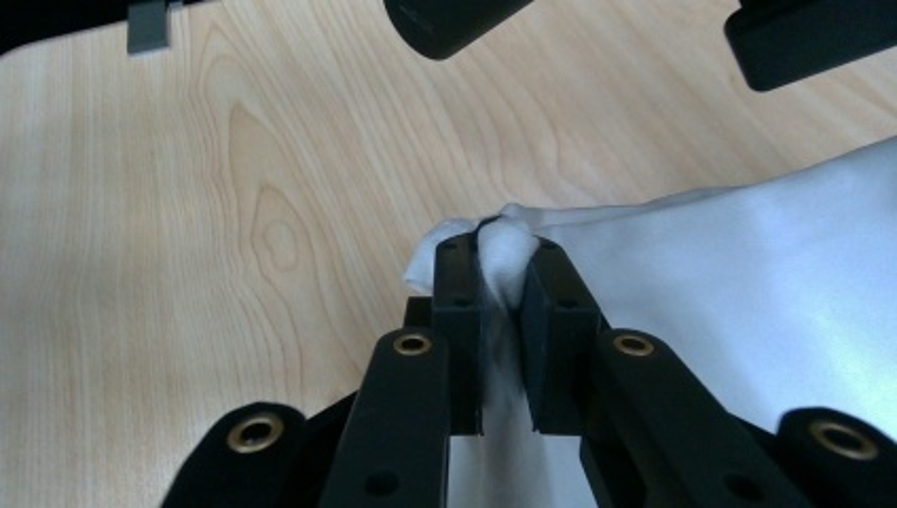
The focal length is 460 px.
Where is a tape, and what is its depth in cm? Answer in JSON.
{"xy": [149, 28], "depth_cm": 25.7}
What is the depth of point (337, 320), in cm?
16.6
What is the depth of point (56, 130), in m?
0.22
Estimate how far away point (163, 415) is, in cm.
15.0
